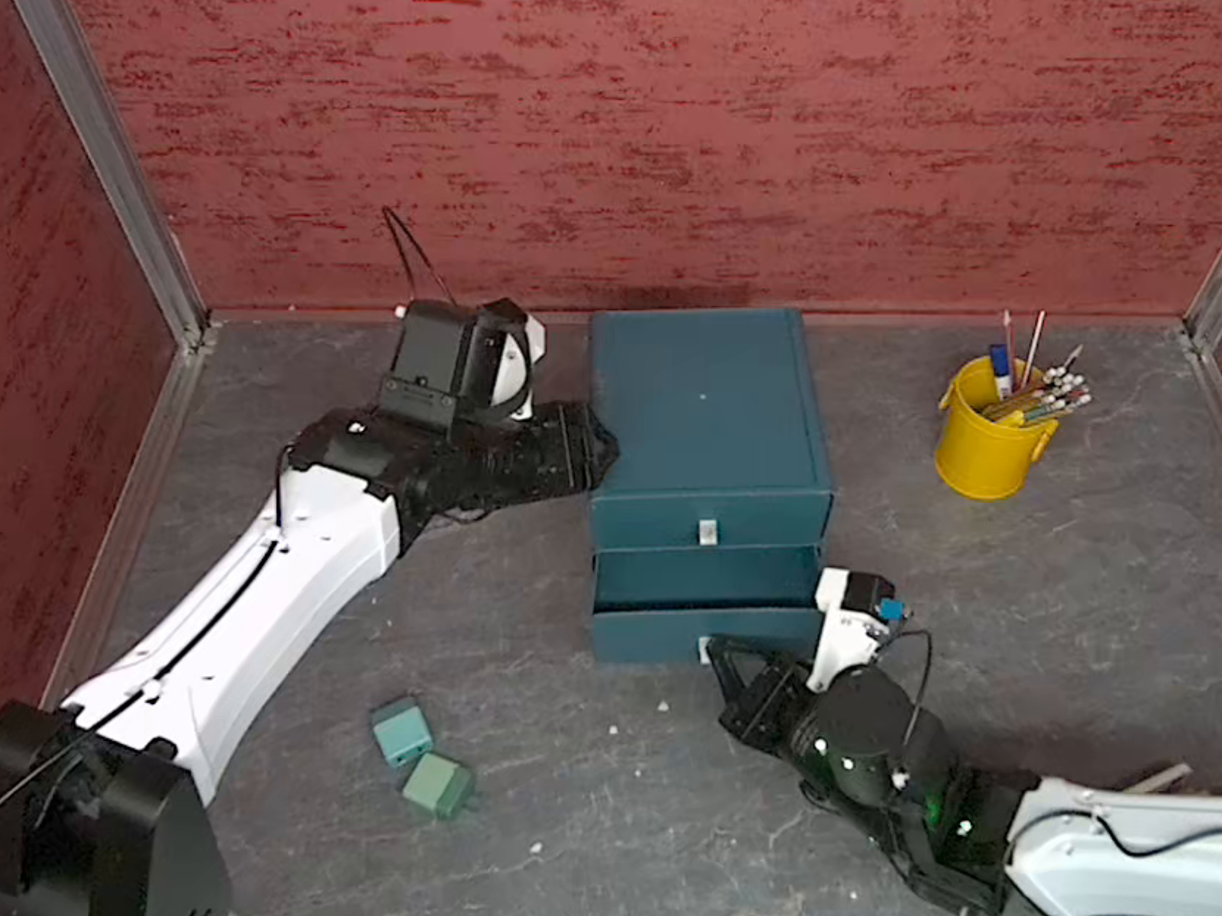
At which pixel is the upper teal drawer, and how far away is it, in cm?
(649, 519), 82.8 cm
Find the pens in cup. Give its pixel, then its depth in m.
(1041, 390), 0.949 m
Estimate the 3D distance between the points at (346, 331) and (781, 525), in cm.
62.0
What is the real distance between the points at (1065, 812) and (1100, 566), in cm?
49.5
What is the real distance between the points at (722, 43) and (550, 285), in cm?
36.7
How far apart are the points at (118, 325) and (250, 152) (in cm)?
23.7
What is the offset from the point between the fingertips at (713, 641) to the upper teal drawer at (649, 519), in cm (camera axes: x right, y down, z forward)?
-5.0, -9.4, 0.2
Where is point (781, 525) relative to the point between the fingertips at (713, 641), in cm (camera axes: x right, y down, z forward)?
5.4, -8.9, 1.2
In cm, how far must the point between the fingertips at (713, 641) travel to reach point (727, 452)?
14.7
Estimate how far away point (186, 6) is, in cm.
97.1
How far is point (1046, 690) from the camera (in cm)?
95.5
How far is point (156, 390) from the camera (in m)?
1.220
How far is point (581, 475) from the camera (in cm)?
75.2
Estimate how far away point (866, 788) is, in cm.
64.0
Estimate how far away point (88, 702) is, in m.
0.454
